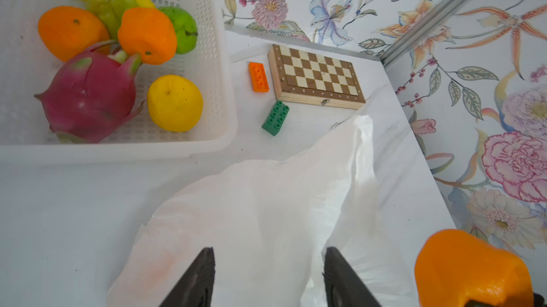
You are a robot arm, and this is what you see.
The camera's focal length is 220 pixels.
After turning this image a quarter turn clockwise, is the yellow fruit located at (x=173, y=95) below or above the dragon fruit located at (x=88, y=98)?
Below.

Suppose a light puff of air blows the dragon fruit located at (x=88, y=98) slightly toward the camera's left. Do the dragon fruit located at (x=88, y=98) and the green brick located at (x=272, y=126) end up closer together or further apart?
Further apart.

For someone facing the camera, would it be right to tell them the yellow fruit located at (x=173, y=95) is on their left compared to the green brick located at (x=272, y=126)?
No.

